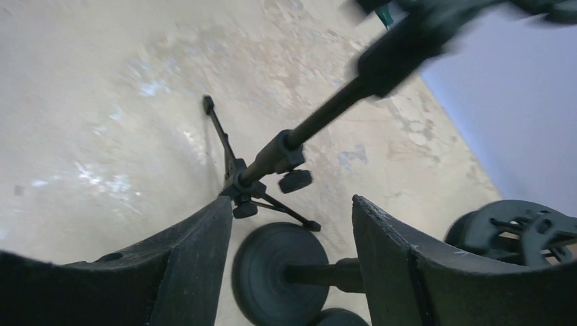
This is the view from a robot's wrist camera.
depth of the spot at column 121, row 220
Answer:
0.261 m
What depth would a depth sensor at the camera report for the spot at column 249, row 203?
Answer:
0.253 m
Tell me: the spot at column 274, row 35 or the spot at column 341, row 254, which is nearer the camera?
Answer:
the spot at column 341, row 254
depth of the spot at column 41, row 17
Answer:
0.280 m
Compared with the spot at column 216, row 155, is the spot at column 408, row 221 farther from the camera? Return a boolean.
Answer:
true
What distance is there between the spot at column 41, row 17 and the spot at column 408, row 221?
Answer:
0.488 m
